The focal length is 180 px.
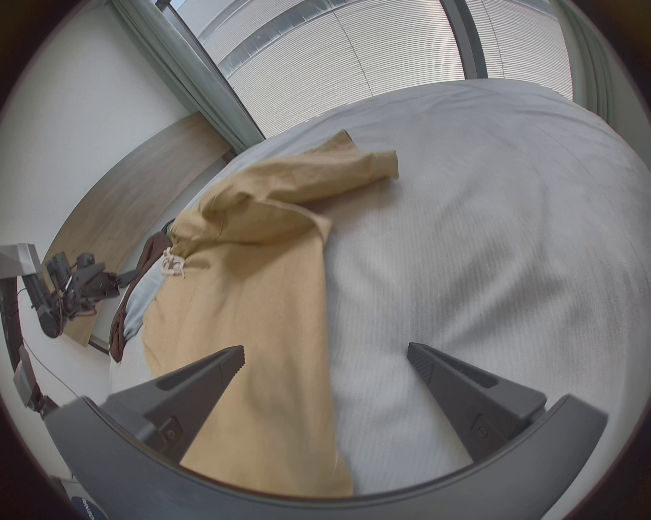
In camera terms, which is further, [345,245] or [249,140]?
[249,140]

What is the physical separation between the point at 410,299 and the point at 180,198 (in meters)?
1.184

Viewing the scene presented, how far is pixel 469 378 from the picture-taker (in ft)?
0.142

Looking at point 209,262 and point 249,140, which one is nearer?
point 209,262

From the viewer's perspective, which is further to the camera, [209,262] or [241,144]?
[241,144]

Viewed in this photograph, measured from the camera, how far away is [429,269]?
9.2 centimetres

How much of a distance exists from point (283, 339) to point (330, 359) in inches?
1.26

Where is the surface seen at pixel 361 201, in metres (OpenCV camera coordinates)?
(0.033, -0.054, 0.152)

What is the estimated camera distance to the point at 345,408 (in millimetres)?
72

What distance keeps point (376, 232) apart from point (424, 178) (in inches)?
2.86

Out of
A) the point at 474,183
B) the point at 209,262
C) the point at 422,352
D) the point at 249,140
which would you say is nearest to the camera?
the point at 422,352

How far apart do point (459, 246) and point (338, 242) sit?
86mm

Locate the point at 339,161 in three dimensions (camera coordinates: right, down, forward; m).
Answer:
(0.012, -0.083, 0.134)

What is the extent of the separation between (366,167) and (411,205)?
47 millimetres

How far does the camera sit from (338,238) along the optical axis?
0.141 m

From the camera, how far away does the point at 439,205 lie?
0.361 ft

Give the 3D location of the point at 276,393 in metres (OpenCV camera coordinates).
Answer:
(-0.028, 0.078, 0.086)

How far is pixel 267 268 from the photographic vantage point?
146 mm

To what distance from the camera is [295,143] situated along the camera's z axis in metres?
0.444

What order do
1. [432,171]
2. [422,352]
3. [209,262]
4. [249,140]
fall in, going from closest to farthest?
[422,352] → [432,171] → [209,262] → [249,140]

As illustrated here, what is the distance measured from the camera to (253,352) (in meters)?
0.107

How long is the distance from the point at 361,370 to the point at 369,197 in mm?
135

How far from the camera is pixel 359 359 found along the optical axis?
8.4cm
